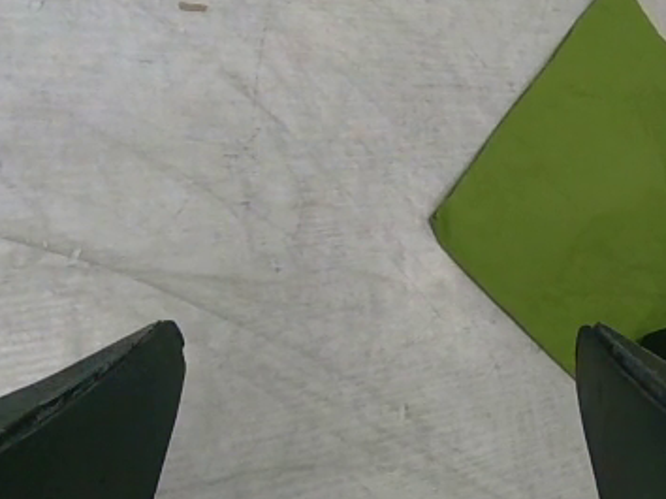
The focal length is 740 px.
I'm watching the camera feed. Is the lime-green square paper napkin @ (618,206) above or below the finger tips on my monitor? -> Above
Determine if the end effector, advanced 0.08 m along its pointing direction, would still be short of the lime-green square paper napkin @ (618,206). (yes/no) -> Yes
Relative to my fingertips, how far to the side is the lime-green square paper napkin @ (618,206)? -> 10.5 cm right
